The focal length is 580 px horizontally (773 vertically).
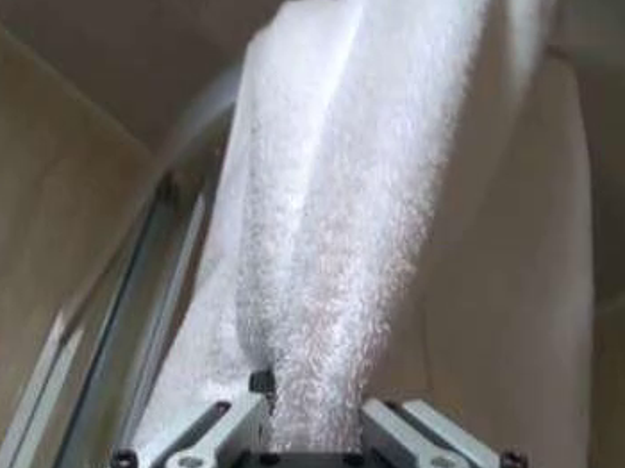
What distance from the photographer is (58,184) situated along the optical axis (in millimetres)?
1019

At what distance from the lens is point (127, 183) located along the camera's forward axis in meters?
1.111

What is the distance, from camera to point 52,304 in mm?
936

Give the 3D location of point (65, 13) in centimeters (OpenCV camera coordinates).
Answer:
(-44.6, -29.9, 100.0)

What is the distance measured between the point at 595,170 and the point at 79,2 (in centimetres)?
90.1

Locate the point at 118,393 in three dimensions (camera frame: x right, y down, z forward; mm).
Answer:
(-171, 105, 505)

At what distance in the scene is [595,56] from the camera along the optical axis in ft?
1.617

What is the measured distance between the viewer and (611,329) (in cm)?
111.3

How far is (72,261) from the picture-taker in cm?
98.4

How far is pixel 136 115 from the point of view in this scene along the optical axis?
3.585ft

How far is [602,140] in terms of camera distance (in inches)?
37.20

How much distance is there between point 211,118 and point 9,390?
1.642 feet

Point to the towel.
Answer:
[356,224]

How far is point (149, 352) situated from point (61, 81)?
72.1cm
